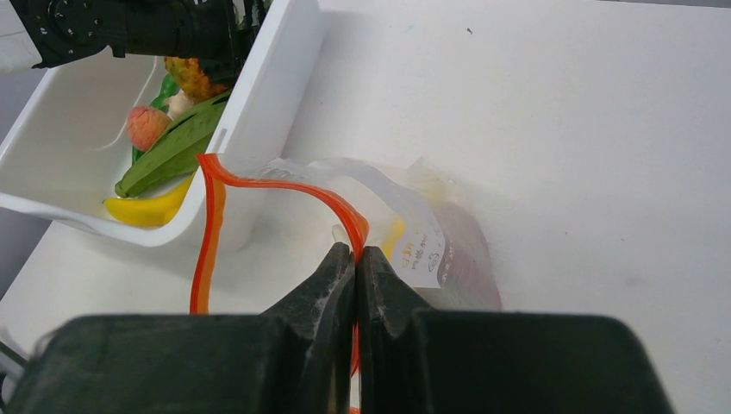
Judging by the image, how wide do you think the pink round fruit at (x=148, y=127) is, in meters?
Approximately 0.055 meters.
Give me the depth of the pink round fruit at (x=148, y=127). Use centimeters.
Estimated at 51.9 centimeters.
